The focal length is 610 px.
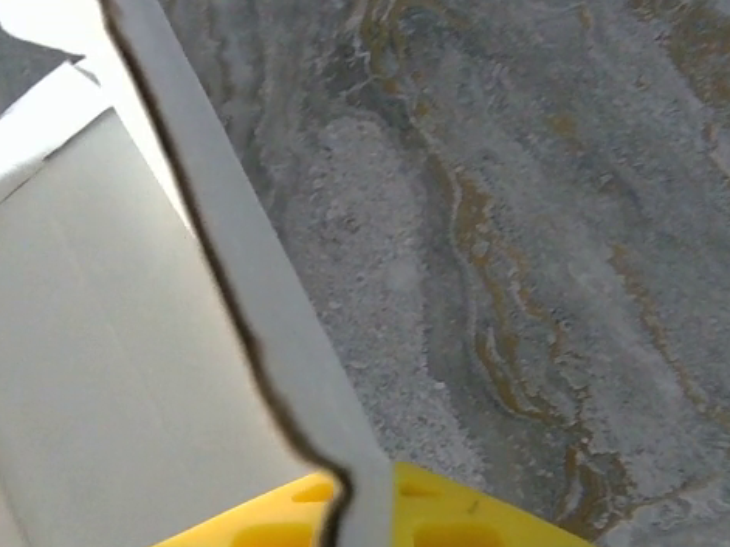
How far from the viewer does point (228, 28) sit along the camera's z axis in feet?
0.804

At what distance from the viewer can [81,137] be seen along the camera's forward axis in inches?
9.77

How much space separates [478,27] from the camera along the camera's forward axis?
216 mm

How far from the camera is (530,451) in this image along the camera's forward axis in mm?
195

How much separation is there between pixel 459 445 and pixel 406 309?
1.92 inches

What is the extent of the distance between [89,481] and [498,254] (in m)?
0.168

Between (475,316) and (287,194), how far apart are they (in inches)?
3.30

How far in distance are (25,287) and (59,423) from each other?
0.187 ft

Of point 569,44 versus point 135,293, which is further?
point 135,293

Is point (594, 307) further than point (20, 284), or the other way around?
point (20, 284)

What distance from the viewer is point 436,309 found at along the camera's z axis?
0.209 m

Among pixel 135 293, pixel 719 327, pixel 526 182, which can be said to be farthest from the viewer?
pixel 135 293

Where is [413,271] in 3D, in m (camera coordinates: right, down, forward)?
(0.017, -0.001, 0.212)

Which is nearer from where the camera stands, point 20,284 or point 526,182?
point 526,182

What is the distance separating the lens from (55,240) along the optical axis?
24.1 centimetres

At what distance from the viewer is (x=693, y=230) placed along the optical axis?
189 mm

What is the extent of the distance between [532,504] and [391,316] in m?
0.076

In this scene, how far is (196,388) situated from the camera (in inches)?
8.45

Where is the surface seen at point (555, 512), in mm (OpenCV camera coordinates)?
(60, 75, 190)

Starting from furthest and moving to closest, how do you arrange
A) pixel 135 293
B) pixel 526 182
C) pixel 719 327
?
pixel 135 293 > pixel 526 182 > pixel 719 327

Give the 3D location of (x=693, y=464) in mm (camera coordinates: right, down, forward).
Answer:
(99, 57, 182)

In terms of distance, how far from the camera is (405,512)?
0.245 ft
